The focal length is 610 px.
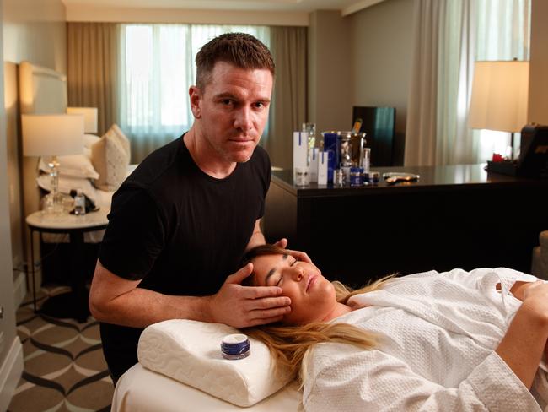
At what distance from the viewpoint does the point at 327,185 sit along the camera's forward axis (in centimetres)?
268

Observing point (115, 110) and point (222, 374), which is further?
point (115, 110)

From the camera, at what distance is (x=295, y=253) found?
165 cm

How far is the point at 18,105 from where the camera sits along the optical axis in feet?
14.3

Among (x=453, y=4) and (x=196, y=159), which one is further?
(x=453, y=4)

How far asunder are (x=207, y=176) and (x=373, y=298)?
1.79 feet

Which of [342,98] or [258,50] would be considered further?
[342,98]

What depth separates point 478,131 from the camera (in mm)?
5055

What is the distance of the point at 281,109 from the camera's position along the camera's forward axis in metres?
8.41

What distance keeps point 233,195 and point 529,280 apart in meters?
0.84

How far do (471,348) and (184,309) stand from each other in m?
0.70

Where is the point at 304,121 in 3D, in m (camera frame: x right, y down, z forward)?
(0.43, -1.18, 8.50)

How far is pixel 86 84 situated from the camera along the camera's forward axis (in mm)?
7930

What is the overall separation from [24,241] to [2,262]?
1855 mm

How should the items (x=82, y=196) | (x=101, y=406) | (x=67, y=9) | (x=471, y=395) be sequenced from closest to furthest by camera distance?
1. (x=471, y=395)
2. (x=101, y=406)
3. (x=82, y=196)
4. (x=67, y=9)

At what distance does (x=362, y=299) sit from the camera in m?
1.65

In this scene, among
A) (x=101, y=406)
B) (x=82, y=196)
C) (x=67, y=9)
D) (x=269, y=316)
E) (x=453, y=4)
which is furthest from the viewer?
(x=67, y=9)

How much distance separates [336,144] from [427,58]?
335 cm

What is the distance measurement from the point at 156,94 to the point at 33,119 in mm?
4336

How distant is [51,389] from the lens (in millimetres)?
2893

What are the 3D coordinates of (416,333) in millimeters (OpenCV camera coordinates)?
(326, 291, 1388)

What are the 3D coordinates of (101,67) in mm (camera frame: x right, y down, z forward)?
(-2252, -1801, 7945)

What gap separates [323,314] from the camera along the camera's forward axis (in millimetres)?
1566
